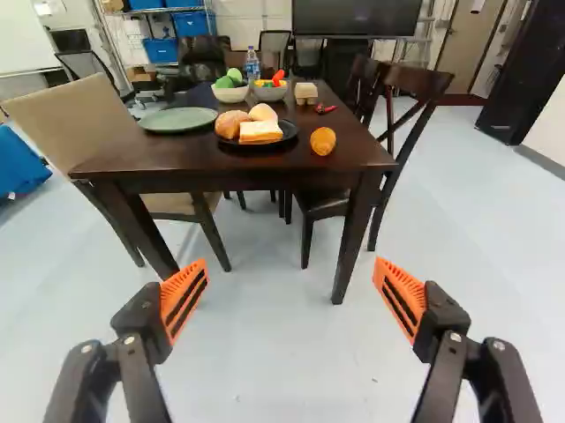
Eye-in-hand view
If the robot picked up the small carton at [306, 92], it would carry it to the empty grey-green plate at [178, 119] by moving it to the left in the frame.
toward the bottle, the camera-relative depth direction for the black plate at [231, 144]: farther
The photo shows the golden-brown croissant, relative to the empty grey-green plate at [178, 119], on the right.
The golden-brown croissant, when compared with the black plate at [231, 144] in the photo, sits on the right.
